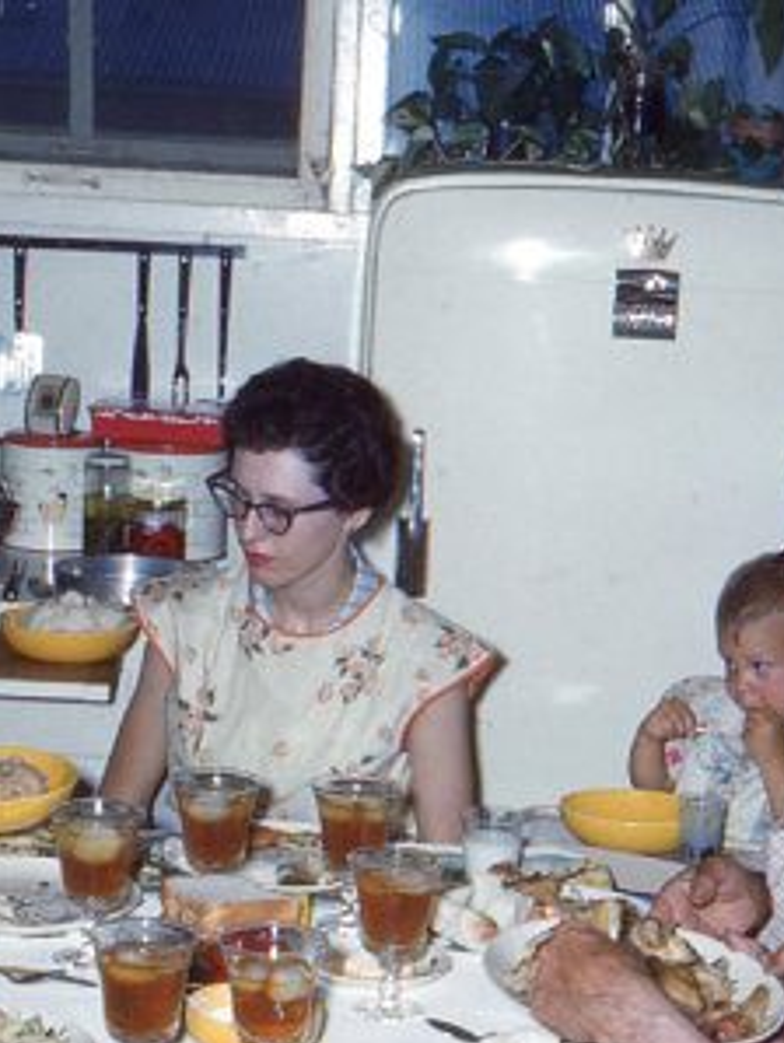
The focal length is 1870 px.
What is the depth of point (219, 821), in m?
2.332
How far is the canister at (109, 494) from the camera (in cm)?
412.1
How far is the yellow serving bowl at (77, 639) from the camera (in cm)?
360.5
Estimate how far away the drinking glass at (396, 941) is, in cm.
202.5
